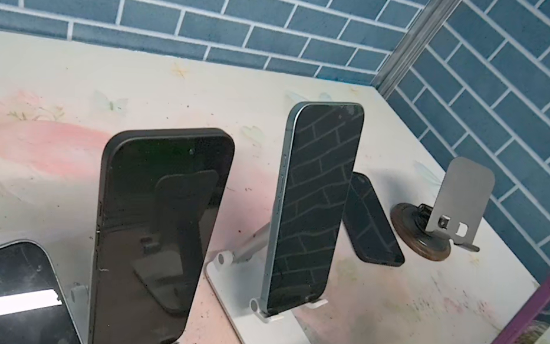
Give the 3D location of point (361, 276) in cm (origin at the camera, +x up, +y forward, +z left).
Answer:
(-11.7, 48.4, -10.0)

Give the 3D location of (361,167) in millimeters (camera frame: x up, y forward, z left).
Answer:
(-2, 668, -126)

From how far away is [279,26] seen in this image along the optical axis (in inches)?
29.19

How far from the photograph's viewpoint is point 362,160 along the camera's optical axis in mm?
686

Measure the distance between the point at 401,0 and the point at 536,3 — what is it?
19.5cm

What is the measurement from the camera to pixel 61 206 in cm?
33.7

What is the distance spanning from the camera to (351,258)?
0.496m

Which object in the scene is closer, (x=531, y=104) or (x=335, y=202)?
(x=335, y=202)

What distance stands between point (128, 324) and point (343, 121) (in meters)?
0.194

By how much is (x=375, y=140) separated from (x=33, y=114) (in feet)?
1.792

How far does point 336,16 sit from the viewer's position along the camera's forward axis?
2.608ft

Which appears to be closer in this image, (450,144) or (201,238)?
(201,238)

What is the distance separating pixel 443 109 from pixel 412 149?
5.13 inches

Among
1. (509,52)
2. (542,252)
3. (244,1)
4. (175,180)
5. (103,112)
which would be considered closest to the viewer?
(175,180)

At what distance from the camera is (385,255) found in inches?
20.63

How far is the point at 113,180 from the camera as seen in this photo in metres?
0.170

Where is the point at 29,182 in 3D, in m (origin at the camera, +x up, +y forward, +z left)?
(-0.005, 0.338, 0.225)

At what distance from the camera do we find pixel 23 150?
0.360 metres

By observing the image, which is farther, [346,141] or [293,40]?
[293,40]

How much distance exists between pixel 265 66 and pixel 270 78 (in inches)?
2.68

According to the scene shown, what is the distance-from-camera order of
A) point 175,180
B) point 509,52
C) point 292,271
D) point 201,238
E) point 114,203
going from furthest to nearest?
point 509,52 > point 292,271 > point 201,238 > point 175,180 > point 114,203

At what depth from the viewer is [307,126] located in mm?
280

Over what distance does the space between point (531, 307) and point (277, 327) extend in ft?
0.650
